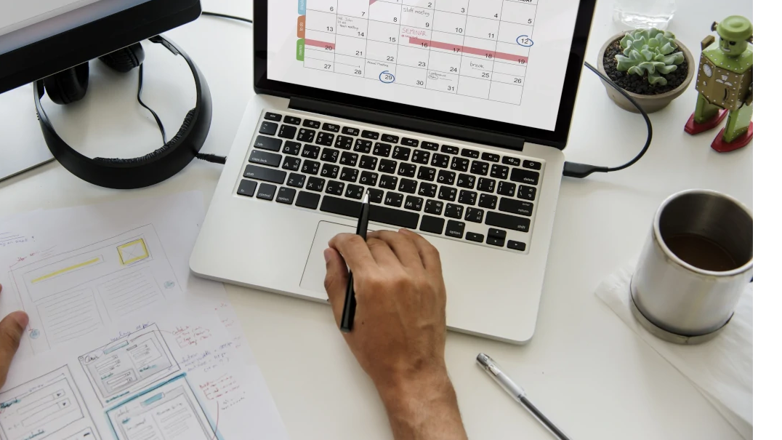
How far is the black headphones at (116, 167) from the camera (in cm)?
87.9
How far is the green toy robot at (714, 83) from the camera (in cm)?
84.2
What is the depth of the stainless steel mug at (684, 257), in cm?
71.2
